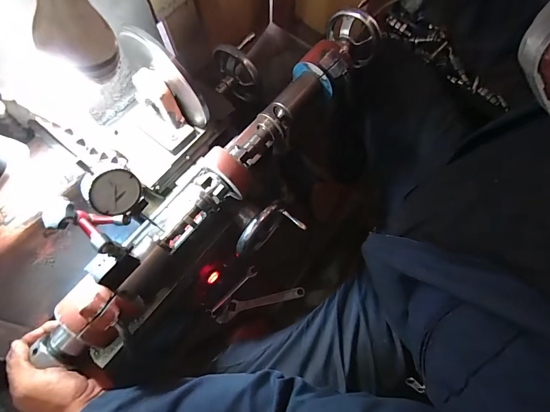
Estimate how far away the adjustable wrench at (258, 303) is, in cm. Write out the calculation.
Edges: (211, 316), (300, 287)
Actual size parallel to the image plane ~ 28.7 cm
Size in the image = sqrt((300 - 211)**2 + (316 - 287)**2) = 94 px
Focal length ~ 300 px
Depth = focal length * actual size / size in the image = 300 * 28.7 / 94 = 91.6 cm
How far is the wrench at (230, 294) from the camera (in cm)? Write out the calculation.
Edges: (255, 269), (210, 315)
Actual size parallel to the image plane ~ 19.9 cm
Size in the image = sqrt((255 - 210)**2 + (315 - 269)**2) = 64 px
Depth = focal length * actual size / size in the image = 300 * 19.9 / 64 = 93.3 cm
